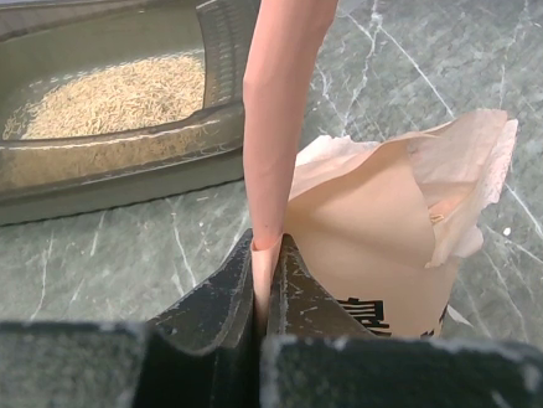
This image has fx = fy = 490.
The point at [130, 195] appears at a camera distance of 451mm.
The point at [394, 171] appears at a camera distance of 148mm.
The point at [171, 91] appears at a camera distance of 547mm.
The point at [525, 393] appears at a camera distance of 32mm.
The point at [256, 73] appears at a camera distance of 88mm.
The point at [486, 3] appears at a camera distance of 571mm.
